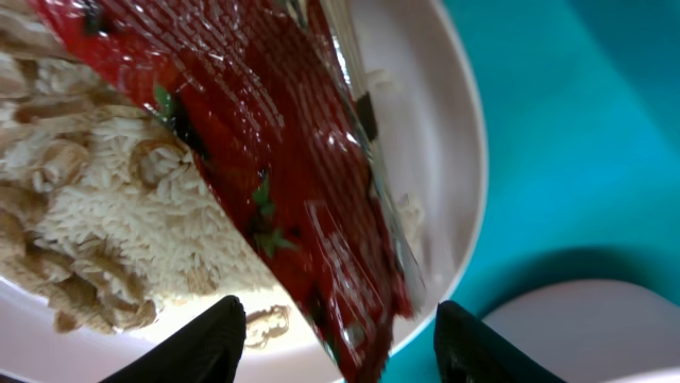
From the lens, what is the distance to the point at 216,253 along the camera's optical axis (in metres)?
0.115

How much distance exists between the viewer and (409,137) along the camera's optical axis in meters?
0.101

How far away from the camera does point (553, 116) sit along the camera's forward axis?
105 millimetres

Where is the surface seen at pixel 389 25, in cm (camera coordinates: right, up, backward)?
(1.2, 4.1, -8.4)

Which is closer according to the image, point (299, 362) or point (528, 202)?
point (528, 202)

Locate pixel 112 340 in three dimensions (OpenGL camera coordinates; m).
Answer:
(-0.097, -0.062, -0.144)

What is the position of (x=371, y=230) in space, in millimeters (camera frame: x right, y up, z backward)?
(7, -8, -77)

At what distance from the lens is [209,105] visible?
0.209 feet

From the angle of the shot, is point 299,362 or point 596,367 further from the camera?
point 299,362

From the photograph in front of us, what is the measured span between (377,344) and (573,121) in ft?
0.293

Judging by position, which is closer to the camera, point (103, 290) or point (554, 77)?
point (554, 77)

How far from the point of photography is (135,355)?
14.8 centimetres

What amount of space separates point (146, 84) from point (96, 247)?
0.075 metres

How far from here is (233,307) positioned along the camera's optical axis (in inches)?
3.43

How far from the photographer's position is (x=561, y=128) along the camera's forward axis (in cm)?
10.7

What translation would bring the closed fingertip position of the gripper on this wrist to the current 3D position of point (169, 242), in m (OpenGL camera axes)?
(-0.054, 0.018, -0.014)

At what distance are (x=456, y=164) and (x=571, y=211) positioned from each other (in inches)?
2.38

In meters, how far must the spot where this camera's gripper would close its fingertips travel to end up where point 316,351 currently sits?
0.063

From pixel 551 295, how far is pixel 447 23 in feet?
0.380

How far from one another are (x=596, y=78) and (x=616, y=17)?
17 millimetres

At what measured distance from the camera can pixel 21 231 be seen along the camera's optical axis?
0.102 m

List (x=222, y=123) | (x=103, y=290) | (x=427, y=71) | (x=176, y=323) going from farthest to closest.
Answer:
(x=176, y=323) → (x=103, y=290) → (x=427, y=71) → (x=222, y=123)

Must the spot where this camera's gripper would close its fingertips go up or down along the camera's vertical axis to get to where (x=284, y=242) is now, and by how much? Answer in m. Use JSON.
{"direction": "up", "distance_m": 0.022}

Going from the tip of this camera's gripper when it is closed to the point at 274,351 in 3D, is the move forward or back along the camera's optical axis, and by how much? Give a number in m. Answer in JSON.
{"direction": "forward", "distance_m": 0.056}

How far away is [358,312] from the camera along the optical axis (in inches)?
3.30

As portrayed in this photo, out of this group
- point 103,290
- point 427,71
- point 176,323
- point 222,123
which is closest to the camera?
point 222,123
